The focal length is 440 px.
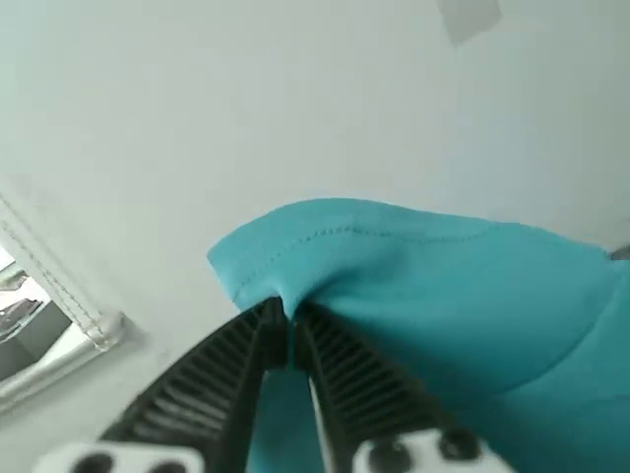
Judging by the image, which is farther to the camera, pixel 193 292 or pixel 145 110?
pixel 193 292

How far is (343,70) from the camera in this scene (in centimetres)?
48.8

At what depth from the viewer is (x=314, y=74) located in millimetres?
488

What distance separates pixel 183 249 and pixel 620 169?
1.760 ft

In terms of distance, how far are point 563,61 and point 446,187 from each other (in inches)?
7.18

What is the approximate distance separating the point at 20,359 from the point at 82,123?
34.5 centimetres

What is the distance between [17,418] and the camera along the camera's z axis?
0.634m

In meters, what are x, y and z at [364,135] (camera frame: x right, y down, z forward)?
(0.059, -0.118, 0.512)

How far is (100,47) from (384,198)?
1.158ft

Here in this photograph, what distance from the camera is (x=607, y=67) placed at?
49.4 cm

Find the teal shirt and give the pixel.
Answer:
(423, 286)

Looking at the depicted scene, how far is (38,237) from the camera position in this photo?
0.537 metres

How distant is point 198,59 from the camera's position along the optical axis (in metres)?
0.478

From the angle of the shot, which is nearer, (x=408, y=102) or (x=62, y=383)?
(x=408, y=102)

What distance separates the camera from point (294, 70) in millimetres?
486

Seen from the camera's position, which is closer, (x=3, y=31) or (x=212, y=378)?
(x=212, y=378)

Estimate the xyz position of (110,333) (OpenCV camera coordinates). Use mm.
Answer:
(-255, 120, 561)

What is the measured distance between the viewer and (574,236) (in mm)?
560
